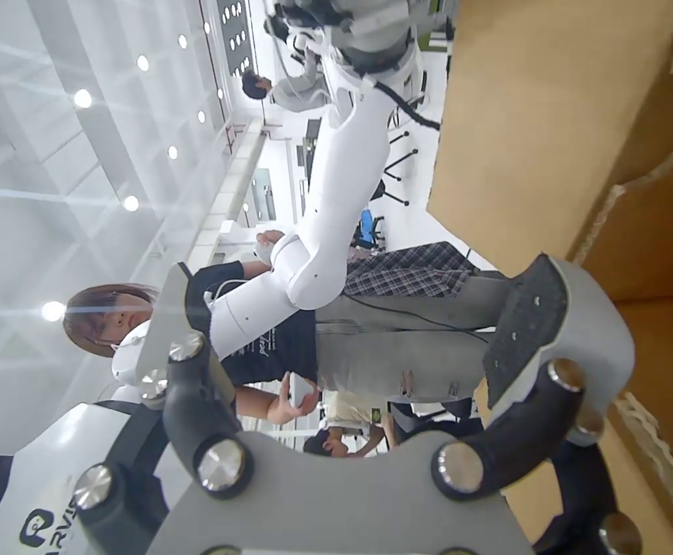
How far away does point (253, 206) sit from the point where this was shot?

18.8 ft.

distance camera point (51, 106)

11.9 ft.

As seen in the photo, which lies farther from the camera: point (244, 374) or point (556, 320)?

Point (244, 374).

From the camera, how far is point (524, 406)?

0.2 ft.

whether point (293, 158) is farther from the viewer than point (89, 122)
Reply YES or NO.

YES.

Straight-line distance, point (293, 158) to point (89, 122)?

9.6 ft.

